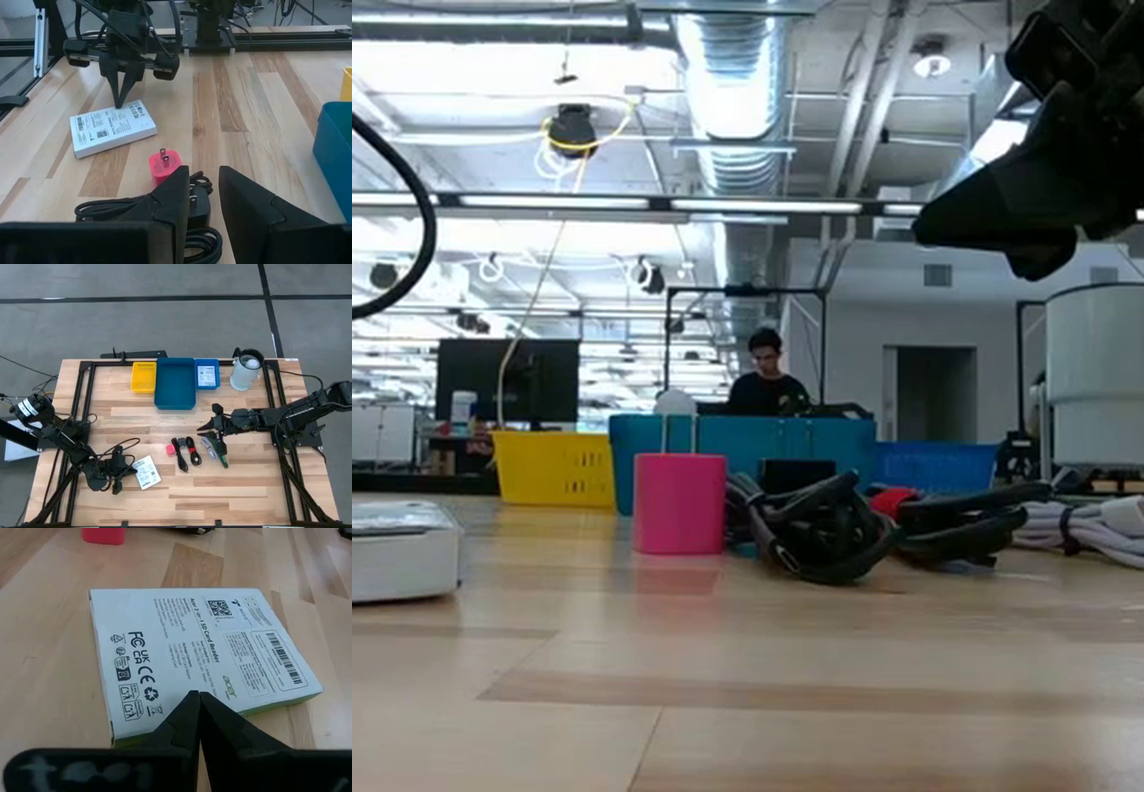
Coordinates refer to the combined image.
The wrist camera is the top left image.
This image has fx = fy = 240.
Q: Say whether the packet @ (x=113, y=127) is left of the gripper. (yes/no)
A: Yes
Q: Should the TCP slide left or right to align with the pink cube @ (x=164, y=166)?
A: Left
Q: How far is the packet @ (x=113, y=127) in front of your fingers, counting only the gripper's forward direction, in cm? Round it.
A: 23 centimetres
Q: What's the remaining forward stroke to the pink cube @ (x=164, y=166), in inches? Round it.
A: 5 inches
